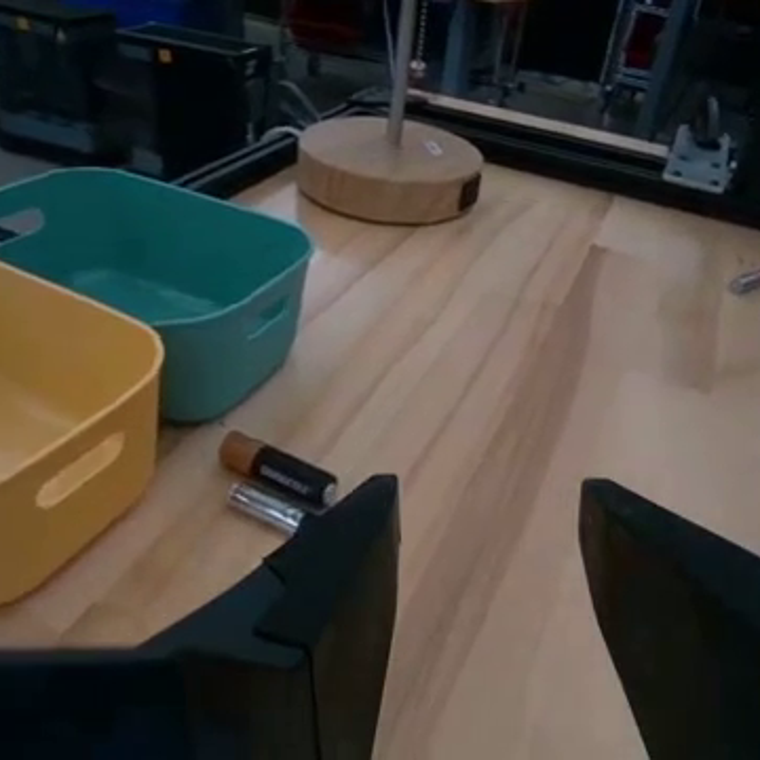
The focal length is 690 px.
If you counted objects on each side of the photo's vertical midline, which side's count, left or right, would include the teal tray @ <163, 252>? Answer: Left
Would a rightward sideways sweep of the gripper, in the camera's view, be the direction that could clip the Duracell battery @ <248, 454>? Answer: No
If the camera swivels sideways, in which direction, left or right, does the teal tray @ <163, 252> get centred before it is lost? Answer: Left
